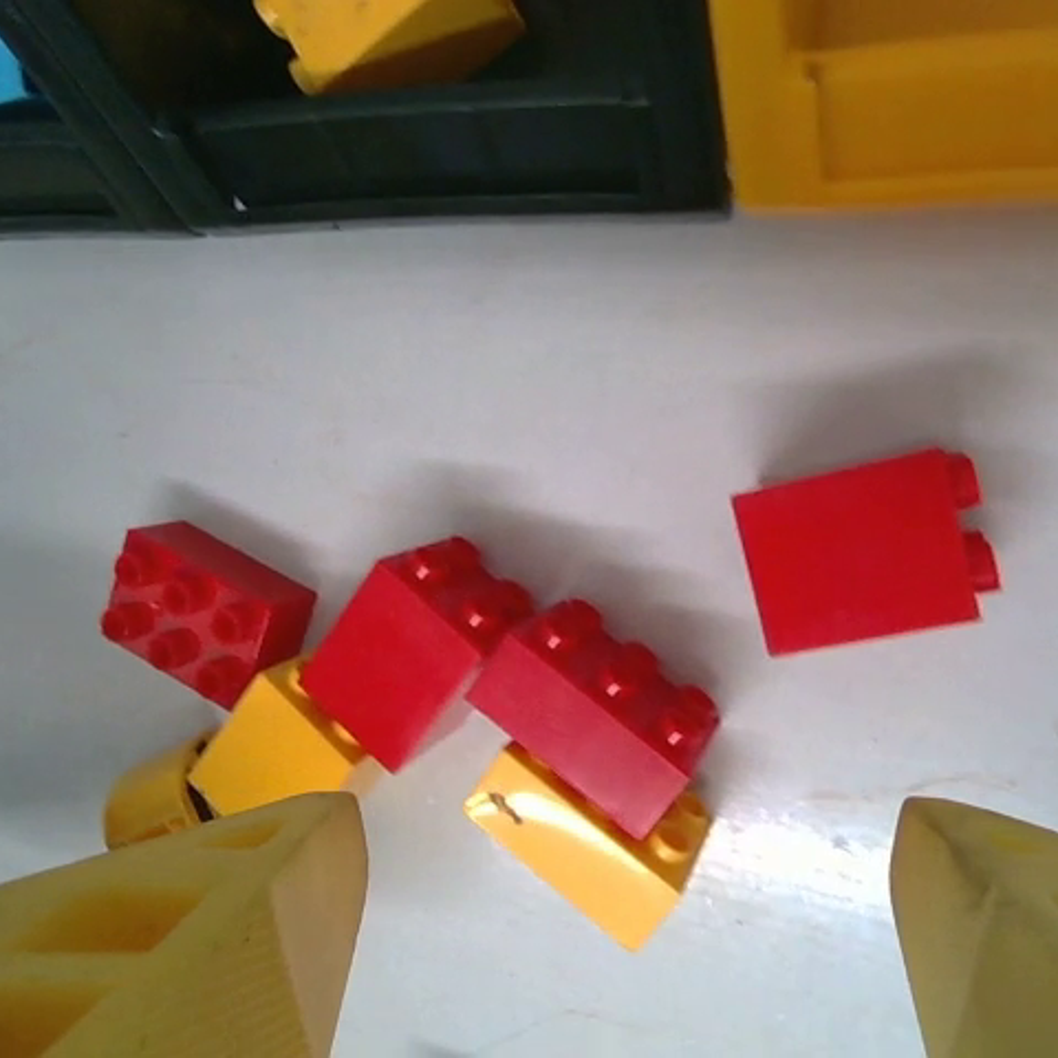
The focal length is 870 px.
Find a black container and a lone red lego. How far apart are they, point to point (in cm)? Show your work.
Black container: pixel (468, 144), depth ≈ 15.9 cm
Lone red lego: pixel (854, 552), depth ≈ 15.6 cm
Gap in the image plane ≈ 10.3 cm
Depth gap = 15.9 - 15.6 = 0.3 cm
Total distance = √(gap in the image plane² + depth gap²) = √(10.3² + 0.3²) = 10.3 cm
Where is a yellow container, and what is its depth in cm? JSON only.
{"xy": [1019, 111], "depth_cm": 13.1}
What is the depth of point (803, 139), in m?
0.137
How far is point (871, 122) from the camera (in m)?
0.135
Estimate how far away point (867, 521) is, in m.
0.155
